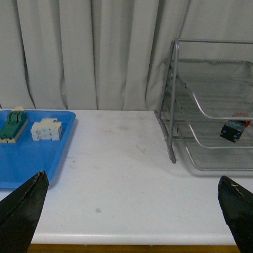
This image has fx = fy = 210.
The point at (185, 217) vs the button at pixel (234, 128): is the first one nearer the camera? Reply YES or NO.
YES

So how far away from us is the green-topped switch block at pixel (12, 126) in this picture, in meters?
0.571 m

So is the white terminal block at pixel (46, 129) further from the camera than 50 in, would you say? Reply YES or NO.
NO

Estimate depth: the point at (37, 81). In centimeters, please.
67.8 cm

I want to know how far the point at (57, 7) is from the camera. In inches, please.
22.3 in

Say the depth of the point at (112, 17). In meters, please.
0.585 m

